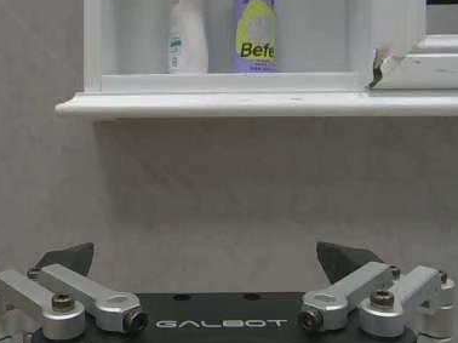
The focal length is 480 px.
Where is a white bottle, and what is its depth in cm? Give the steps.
Pixel: (188, 50)
Opposite edges: (170, 7), (202, 7)
Size in the image = 202 - 170 = 32 px
Physical size: about 3.5 cm
Distance = focal length * physical size / size in the image = 480 * 3.5 / 32 = 52.5 cm
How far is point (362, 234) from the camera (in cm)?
54.9
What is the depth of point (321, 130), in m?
0.553
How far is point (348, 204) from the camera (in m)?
0.550
